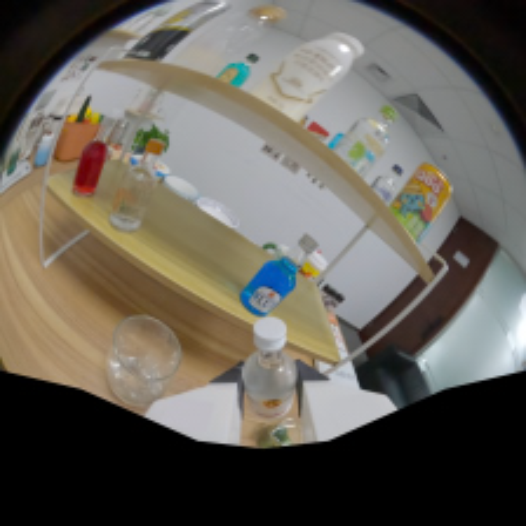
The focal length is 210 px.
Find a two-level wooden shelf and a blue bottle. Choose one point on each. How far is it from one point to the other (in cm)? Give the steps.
Two-level wooden shelf: at (177, 235), depth ≈ 23.6 cm
Blue bottle: at (271, 287), depth ≈ 20.2 cm
Gap in the image plane ≈ 12.8 cm
Depth gap = 23.6 - 20.2 = 3.4 cm
Straight-line distance = sqrt(gap in the image plane^2 + depth gap^2) = sqrt(12.8^2 + 3.4^2) = 13.2 cm
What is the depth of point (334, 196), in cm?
190.3
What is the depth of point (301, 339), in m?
0.24
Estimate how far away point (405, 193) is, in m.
0.17
